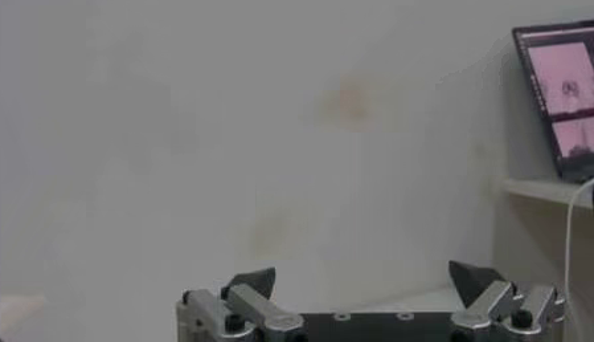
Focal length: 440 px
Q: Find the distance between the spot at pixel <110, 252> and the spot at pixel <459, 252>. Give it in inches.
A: 21.3
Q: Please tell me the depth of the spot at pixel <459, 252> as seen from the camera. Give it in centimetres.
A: 72.2
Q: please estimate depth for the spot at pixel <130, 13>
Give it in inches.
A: 23.6
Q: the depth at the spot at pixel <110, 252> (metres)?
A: 0.617
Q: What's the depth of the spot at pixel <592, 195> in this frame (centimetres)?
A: 53.0
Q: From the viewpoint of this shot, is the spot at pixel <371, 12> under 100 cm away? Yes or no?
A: Yes
